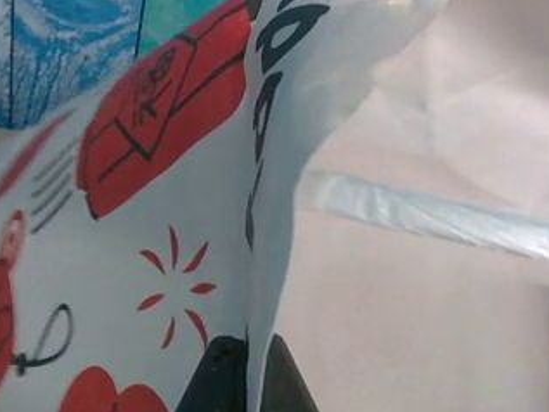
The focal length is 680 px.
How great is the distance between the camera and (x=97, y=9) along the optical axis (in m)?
0.489

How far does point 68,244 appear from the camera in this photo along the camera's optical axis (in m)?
0.131

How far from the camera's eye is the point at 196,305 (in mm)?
116

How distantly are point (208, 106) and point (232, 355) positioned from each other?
52mm

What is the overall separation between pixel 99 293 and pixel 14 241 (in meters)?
0.027

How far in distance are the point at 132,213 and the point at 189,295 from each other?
20mm

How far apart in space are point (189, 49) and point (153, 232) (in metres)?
0.036

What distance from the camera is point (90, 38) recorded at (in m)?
0.505

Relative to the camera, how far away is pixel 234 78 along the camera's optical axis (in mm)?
119

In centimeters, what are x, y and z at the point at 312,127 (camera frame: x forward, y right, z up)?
(9.5, 0.5, 1.1)

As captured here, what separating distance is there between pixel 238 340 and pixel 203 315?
0.025 meters

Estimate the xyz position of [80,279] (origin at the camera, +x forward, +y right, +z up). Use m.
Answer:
(0.128, -0.037, -0.014)

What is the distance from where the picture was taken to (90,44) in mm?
508

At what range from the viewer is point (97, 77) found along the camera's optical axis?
0.528 metres

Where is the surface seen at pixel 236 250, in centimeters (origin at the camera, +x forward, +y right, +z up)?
(11.5, -0.6, -0.7)

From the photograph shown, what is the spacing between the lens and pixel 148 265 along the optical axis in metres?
0.122

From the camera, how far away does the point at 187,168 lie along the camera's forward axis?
0.400ft

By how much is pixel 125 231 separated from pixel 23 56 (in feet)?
1.438
